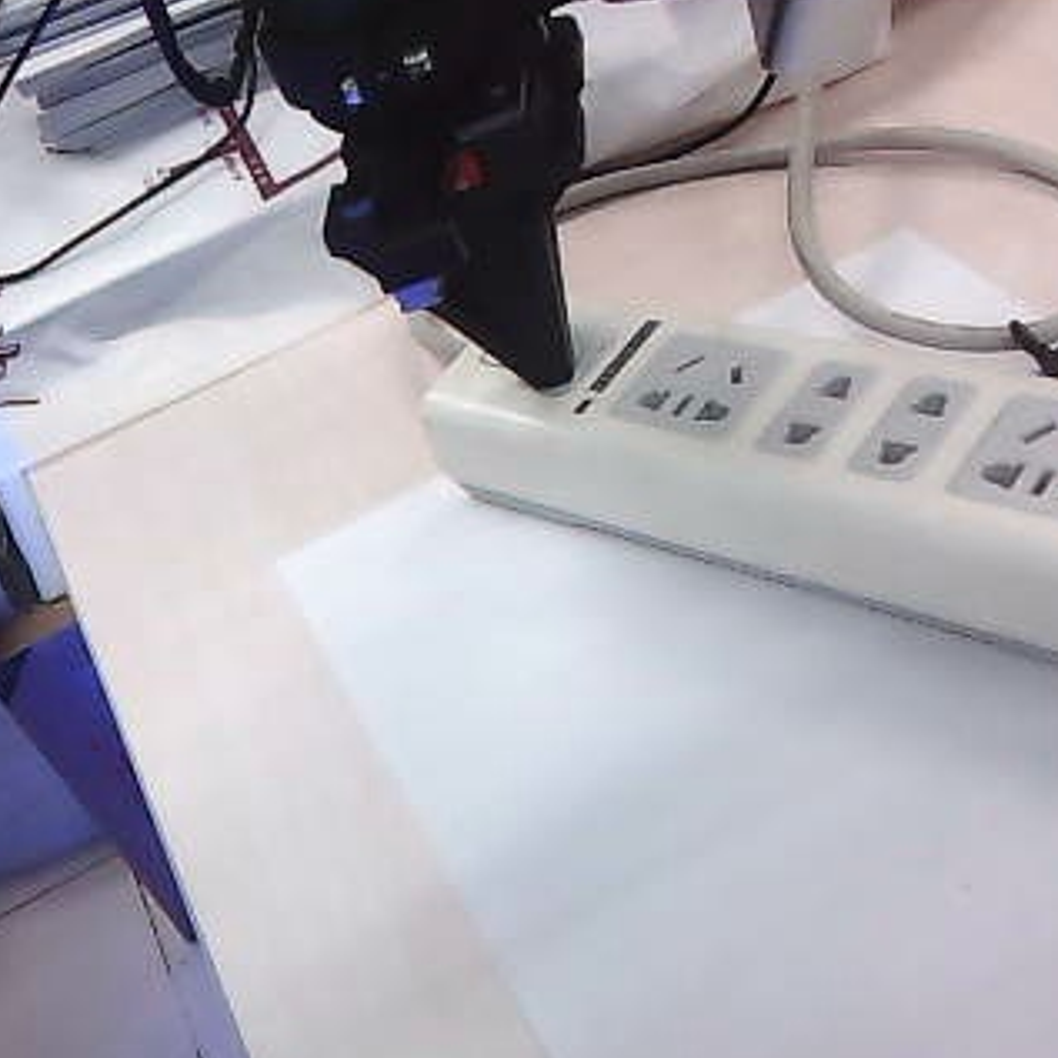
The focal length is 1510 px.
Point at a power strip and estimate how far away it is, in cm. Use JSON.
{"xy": [952, 492], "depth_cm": 33.0}
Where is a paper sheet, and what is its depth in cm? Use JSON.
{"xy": [826, 879], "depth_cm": 31.8}
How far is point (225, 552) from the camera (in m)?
0.458
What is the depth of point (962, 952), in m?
0.298
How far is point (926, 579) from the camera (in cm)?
33.7
